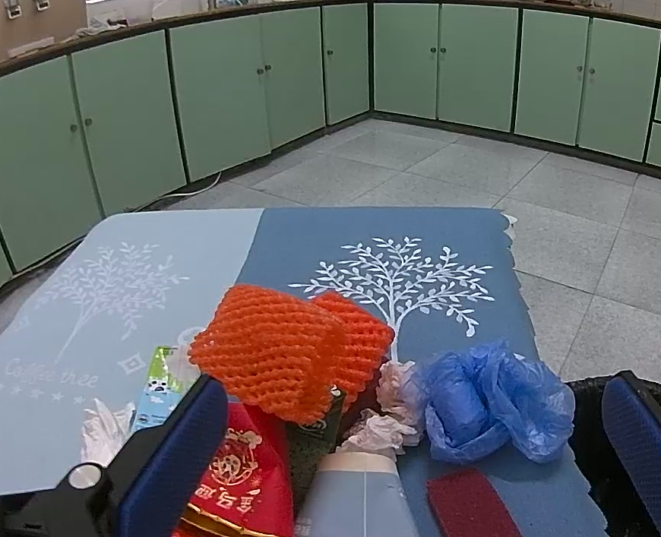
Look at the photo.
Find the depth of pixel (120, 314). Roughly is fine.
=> approx. 48 centimeters
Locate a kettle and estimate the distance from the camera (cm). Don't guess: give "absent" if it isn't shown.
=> absent
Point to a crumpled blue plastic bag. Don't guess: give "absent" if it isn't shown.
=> (491, 402)
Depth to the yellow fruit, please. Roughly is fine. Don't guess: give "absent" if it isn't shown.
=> absent
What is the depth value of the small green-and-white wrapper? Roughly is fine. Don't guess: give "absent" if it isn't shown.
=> approx. 35 centimeters
